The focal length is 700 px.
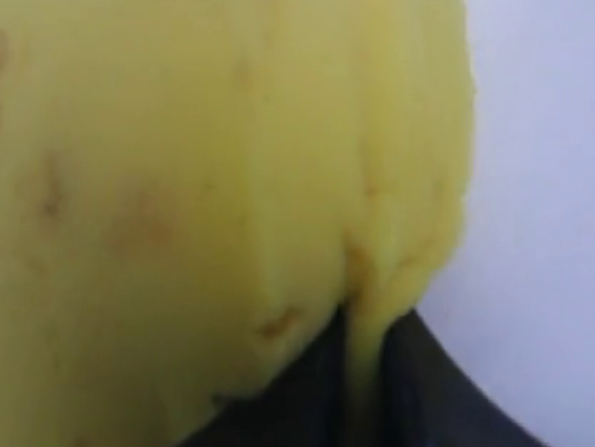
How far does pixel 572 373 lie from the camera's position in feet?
0.385

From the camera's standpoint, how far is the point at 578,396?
4.61 inches

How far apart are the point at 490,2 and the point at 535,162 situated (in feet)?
0.097

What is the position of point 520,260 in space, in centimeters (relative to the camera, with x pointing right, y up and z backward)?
(3.9, -0.7, -12.1)

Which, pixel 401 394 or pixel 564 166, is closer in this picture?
pixel 401 394

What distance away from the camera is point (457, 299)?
0.415 ft

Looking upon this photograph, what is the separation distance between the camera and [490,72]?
0.122 metres

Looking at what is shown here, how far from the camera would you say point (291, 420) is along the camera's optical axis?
0.263 ft

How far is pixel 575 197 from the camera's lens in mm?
116

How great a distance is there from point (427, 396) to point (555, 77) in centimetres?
6.2

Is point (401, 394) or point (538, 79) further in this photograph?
point (538, 79)

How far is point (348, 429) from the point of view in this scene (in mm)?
116

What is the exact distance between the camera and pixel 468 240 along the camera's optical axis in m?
0.125

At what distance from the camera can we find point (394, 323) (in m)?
0.108

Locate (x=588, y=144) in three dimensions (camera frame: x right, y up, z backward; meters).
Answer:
(0.049, 0.013, -0.114)

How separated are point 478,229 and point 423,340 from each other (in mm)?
31

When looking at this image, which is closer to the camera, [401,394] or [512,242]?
[401,394]

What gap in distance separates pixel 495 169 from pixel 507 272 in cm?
1.8

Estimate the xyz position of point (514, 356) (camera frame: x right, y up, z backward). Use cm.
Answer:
(3.8, -2.3, -12.2)
